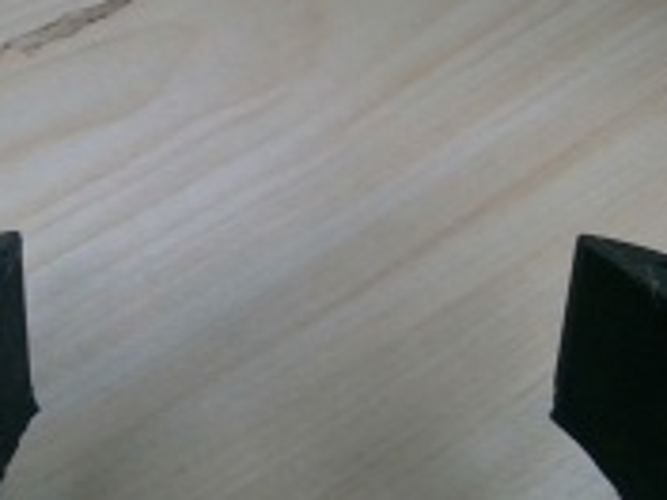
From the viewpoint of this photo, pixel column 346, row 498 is 11.9 cm away.
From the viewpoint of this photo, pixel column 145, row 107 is 14.5 cm away.
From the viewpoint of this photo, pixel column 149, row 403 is 12.1 cm away.
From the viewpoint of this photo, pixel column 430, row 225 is 14.4 cm away.
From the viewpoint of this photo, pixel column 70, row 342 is 12.3 cm away.
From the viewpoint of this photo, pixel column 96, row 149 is 14.0 cm away.
